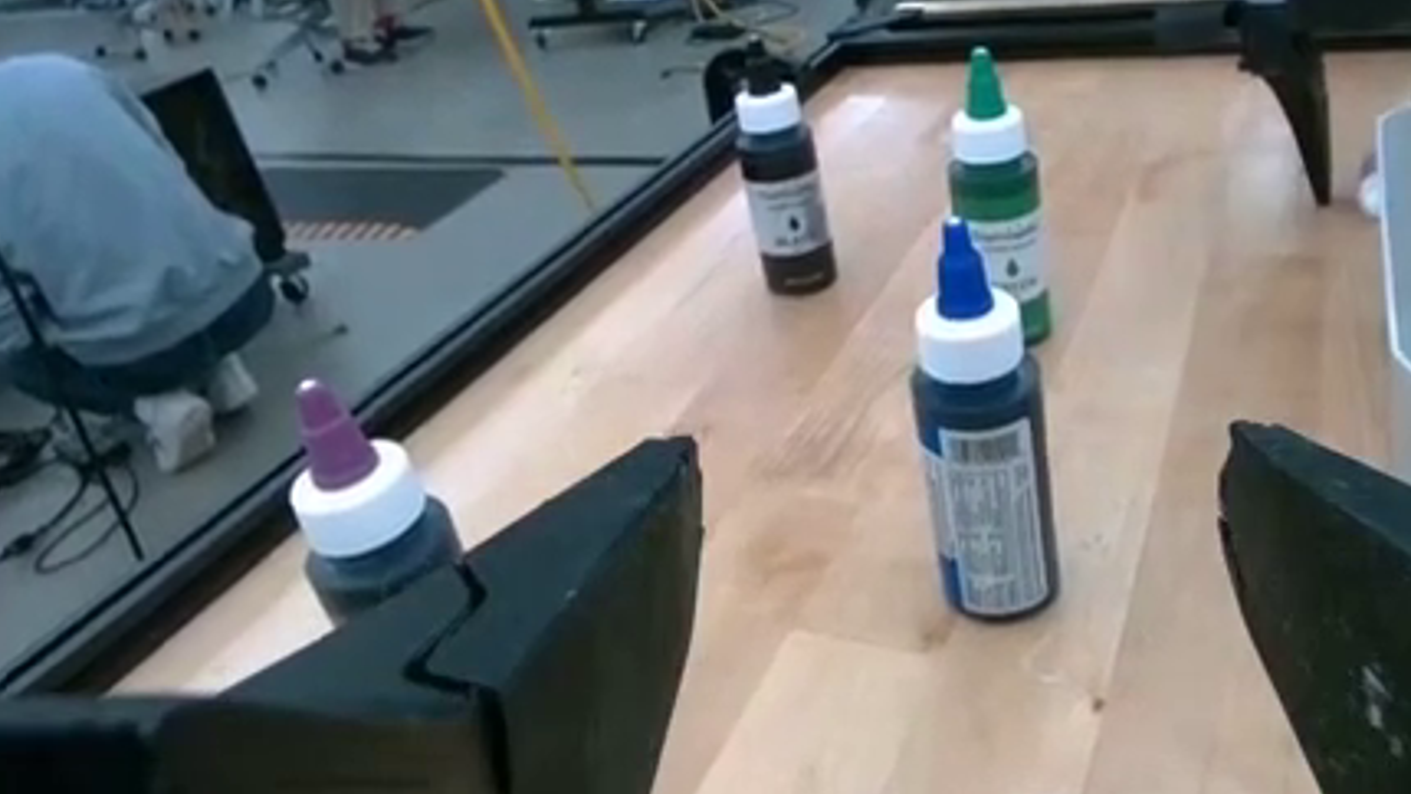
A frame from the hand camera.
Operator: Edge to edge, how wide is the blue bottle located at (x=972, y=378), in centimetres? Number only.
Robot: 3.4
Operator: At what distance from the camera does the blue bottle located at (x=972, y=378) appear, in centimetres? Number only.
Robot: 27.1
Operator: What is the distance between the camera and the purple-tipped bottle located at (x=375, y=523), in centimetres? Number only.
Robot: 24.9
